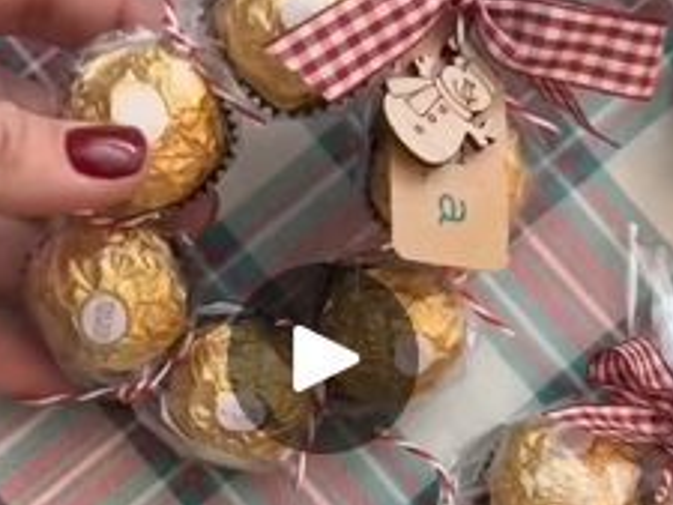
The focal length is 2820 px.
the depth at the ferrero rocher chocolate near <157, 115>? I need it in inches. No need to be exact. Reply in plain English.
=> Looking through the camera, the ferrero rocher chocolate near <157, 115> is about 20 inches away.
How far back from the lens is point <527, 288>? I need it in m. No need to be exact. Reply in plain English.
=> The camera sees point <527, 288> at a depth of 0.59 metres.
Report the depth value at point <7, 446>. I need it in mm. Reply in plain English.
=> From where the picture was taken, point <7, 446> is about 570 millimetres away.
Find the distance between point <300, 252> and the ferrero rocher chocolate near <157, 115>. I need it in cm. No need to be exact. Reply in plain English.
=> Straight-line distance, point <300, 252> to the ferrero rocher chocolate near <157, 115>: 7 centimetres.
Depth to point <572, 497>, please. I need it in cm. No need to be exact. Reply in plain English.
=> Point <572, 497> lies at roughly 54 centimetres from the camera.
